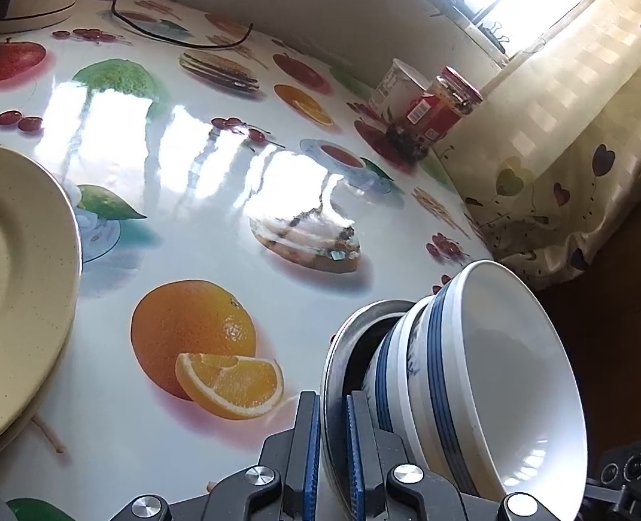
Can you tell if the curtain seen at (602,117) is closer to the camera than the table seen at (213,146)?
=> No.
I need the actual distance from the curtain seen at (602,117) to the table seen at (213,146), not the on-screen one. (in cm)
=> 69.8 cm.
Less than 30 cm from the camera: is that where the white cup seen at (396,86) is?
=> No.
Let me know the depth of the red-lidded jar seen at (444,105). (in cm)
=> 41.9 cm.
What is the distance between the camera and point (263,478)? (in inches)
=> 2.8 in.
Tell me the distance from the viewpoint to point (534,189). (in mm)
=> 618 mm.
